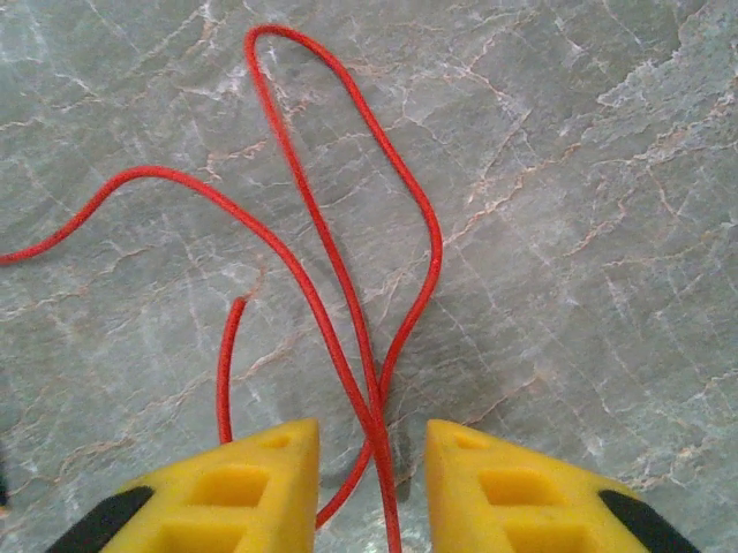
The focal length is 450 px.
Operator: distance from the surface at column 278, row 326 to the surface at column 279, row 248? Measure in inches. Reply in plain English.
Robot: I get 1.0 inches.
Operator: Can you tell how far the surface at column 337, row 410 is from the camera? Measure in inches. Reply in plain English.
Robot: Around 5.5 inches.
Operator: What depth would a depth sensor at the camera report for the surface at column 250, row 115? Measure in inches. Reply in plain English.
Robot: 6.1 inches.
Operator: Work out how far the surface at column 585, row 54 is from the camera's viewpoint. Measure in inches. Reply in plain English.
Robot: 5.5 inches from the camera.
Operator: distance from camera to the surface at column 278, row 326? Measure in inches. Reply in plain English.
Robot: It's roughly 5.7 inches from the lens.
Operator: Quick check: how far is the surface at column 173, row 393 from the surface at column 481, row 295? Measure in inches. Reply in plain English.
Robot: Somewhere around 4.1 inches.
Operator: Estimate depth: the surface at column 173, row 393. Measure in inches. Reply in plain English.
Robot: Looks like 5.8 inches.
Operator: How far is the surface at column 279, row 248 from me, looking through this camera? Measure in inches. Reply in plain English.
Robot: About 5.8 inches from the camera.
